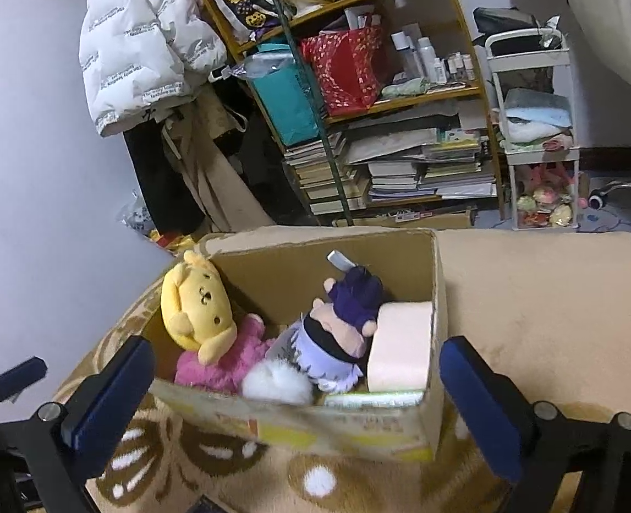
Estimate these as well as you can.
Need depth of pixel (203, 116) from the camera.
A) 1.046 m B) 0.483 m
A)
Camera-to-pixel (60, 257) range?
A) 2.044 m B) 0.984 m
B)
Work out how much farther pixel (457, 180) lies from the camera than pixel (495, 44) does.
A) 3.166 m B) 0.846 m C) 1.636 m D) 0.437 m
D)
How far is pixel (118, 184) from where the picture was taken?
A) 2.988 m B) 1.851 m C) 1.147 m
C)
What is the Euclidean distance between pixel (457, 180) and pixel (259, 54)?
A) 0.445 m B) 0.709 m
B)
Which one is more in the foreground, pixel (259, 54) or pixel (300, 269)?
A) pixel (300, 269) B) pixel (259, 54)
A)
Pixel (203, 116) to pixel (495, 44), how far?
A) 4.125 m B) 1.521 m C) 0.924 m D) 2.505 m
C)
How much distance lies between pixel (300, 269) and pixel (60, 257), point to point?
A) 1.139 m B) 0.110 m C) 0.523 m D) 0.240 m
A)
